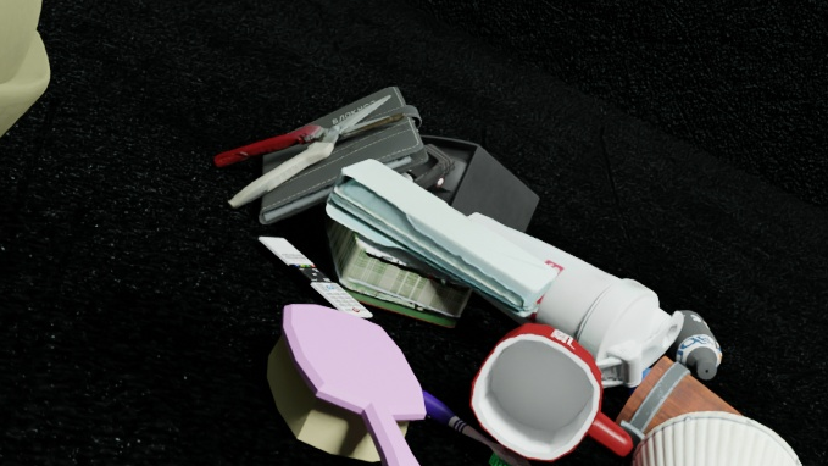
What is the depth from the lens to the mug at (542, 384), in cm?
78.7
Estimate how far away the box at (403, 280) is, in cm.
101.9
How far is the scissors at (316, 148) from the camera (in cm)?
105.2
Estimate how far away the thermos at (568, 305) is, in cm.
102.8
